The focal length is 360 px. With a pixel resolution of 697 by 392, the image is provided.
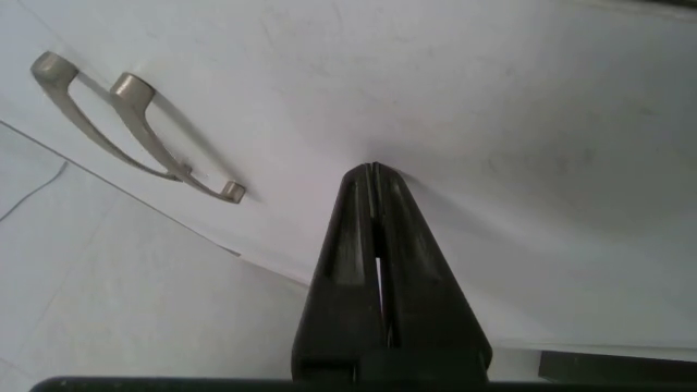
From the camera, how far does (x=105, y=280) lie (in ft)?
2.835

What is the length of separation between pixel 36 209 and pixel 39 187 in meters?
0.070

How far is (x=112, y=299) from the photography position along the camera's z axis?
0.839 m

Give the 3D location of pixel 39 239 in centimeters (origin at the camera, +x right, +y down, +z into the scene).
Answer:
(-81.4, 11.9, 94.4)

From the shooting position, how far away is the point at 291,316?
764 millimetres

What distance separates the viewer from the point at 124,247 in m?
0.893

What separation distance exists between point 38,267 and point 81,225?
13.7 cm

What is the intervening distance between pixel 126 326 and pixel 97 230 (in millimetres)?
281

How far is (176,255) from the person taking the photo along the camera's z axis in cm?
86.3

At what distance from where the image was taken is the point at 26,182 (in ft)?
3.384

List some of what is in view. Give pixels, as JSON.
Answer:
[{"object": "handles", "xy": [131, 92]}]

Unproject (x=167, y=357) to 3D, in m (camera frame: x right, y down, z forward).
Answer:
(-0.389, 0.357, 0.774)

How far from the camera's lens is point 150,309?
0.816 m

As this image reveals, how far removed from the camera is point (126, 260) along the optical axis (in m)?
0.878

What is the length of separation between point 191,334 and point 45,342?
37.0 centimetres
